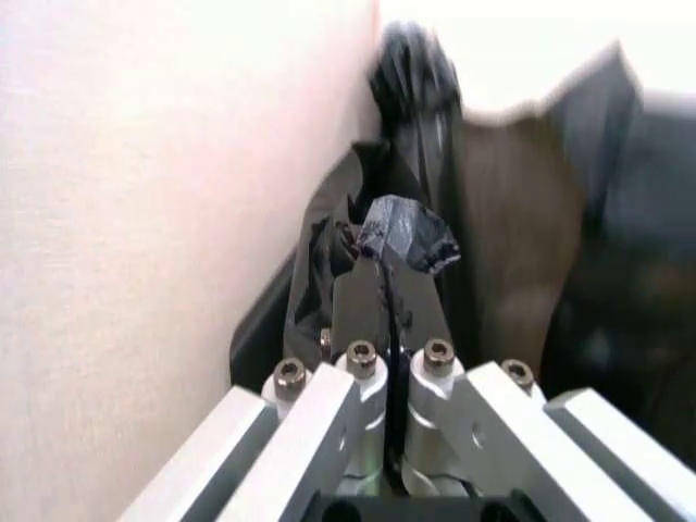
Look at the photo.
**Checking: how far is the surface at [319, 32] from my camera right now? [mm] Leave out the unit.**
254

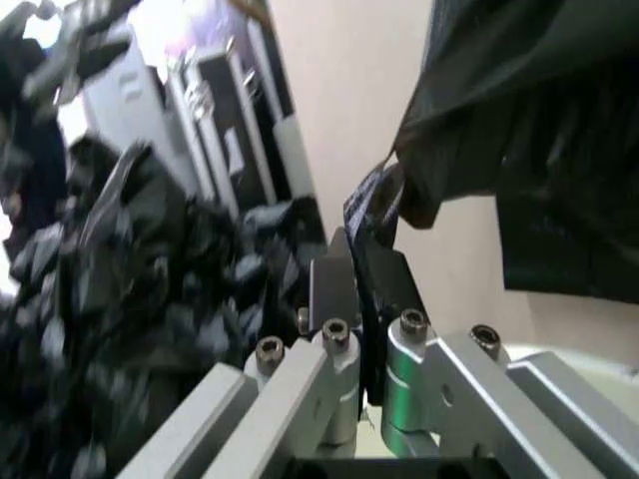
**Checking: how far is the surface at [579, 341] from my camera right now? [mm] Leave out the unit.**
389

